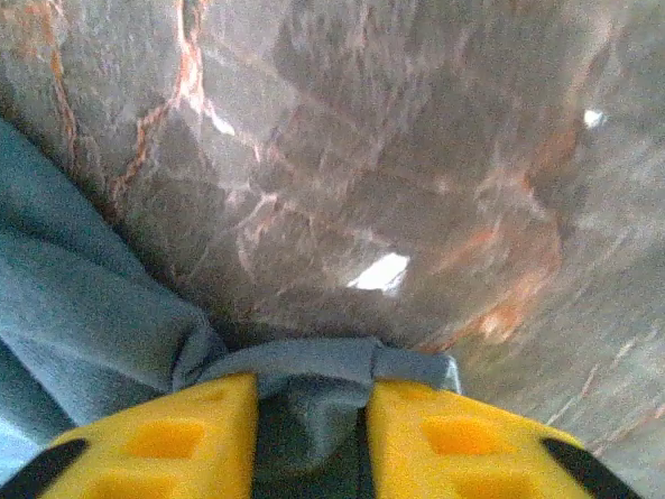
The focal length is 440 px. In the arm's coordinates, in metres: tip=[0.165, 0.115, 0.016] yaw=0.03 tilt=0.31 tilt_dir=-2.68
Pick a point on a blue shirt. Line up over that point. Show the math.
Blue shirt: pixel (37, 286)
Going straight down, the gripper lands at: (312, 391)
Error right in the image ≈ -0.046 m
Error up in the image ≈ 0.029 m
Image right, in the arm's axes = (cos(yaw), sin(yaw)) = (cos(0.03), sin(0.03)) = (1.000, 0.030)
Image up, in the arm's axes = (-sin(yaw), cos(yaw)) = (-0.030, 1.000)
Move = error right × image right + error up × image up = -0.046 × (1.000, 0.030) + 0.029 × (-0.030, 1.000) = (-0.047, 0.028) m
New position = tip + move = (0.165, 0.115) + (-0.047, 0.028) = (0.118, 0.143) m
Length of the move = √((-0.047)² + 0.028²) = 0.055 m
Lined up already (within 0.02 m)? 0.055 ≥ 0.02, so no
